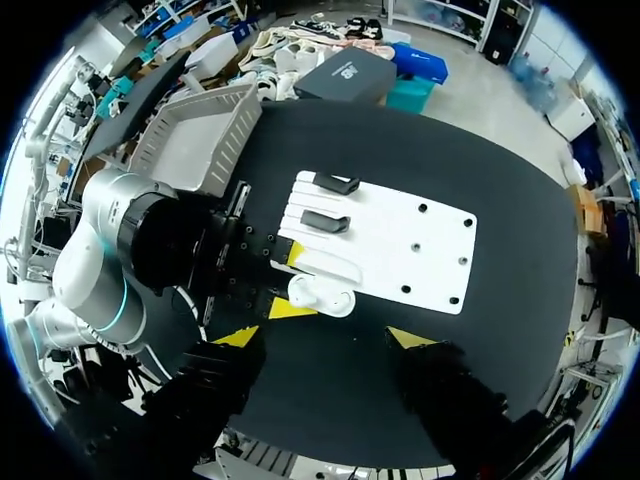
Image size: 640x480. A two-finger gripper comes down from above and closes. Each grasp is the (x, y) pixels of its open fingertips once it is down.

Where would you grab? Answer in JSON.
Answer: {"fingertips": [[333, 200], [341, 175]]}

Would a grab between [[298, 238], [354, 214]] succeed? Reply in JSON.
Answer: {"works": false, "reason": "slips"}

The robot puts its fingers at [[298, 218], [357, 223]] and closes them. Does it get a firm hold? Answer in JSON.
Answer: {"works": true}

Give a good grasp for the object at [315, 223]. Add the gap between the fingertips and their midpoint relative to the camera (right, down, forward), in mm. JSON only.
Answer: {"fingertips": [[300, 217], [356, 229]], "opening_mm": 83, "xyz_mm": [4, -40, 297]}

